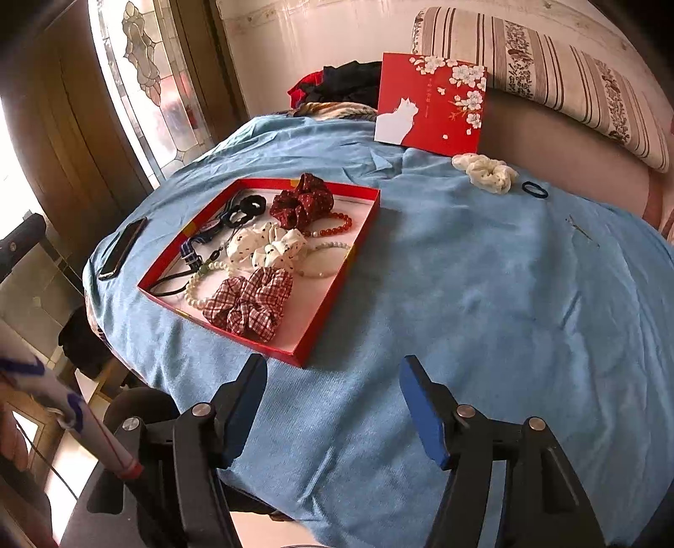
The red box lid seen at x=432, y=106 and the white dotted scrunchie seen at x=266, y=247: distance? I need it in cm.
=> 46.3 cm
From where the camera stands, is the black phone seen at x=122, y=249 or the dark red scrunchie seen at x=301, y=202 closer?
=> The dark red scrunchie
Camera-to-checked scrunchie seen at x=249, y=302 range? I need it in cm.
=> 24.1 cm
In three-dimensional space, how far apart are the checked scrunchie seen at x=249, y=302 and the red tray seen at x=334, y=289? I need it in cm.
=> 8.4 cm
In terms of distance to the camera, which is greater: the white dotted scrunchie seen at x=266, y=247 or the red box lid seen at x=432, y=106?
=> The red box lid
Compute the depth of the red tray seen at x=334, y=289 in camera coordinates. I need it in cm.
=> 25.4 cm
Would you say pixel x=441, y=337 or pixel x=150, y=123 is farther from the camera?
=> Pixel x=150, y=123
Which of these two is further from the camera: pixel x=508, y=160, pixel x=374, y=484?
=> Pixel x=508, y=160
